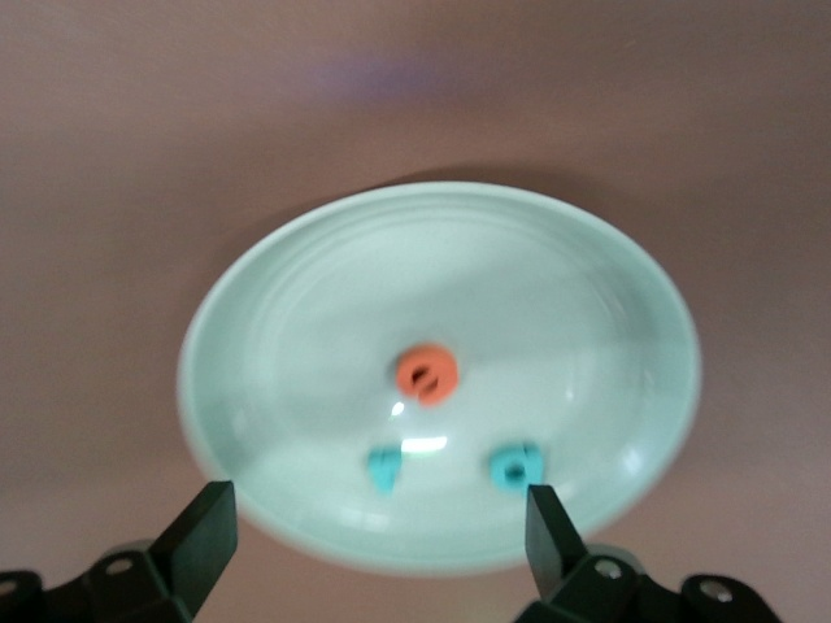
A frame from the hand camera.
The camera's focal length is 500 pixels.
Query: Along the approach vector, what's the offset from the TCP to the green plate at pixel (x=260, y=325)?
Result: Approximately 3.8 centimetres
Query: In the image, to point at the green plate, up or down for the end effector?
Result: Up
Query: Figure out whether the green plate lies left or right of the hand.
Result: Left
